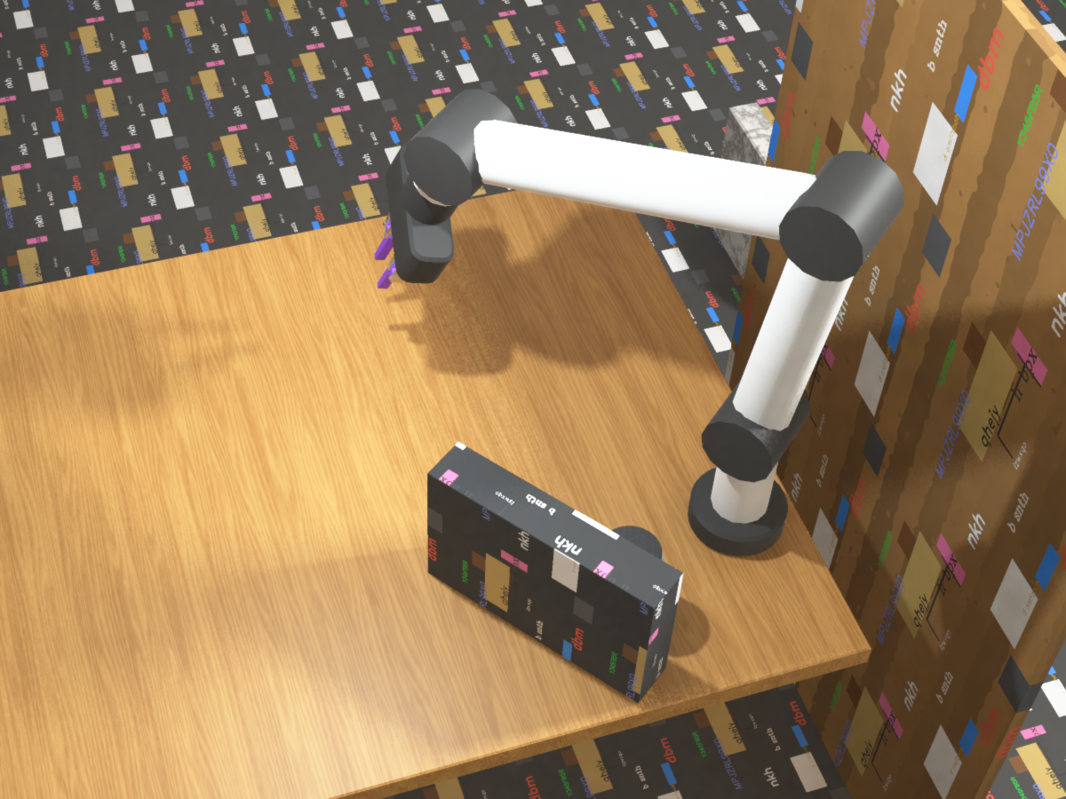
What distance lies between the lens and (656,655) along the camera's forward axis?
1.79 meters

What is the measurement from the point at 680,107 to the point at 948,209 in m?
1.84

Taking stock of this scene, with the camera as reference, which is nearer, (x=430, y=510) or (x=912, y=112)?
(x=430, y=510)

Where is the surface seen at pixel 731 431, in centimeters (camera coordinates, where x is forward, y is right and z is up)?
(181.8, 20.9, -3.3)

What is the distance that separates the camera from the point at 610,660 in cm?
180.2

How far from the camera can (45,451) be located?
201.3 cm

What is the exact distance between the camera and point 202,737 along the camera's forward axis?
1776 millimetres

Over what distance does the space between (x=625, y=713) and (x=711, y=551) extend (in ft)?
0.78

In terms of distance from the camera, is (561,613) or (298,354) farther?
(298,354)

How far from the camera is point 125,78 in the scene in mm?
3777

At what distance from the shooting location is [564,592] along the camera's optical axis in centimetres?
177.2

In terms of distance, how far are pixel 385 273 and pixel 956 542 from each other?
0.79 metres

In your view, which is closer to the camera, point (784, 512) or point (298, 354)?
point (784, 512)

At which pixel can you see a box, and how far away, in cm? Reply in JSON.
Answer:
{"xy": [551, 571], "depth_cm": 176.1}

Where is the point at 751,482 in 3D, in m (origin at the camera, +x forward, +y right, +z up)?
(1.887, 0.238, -0.091)

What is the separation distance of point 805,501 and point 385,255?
0.88 m

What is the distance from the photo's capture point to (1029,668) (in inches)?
81.18

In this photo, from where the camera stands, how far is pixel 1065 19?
13.328 feet
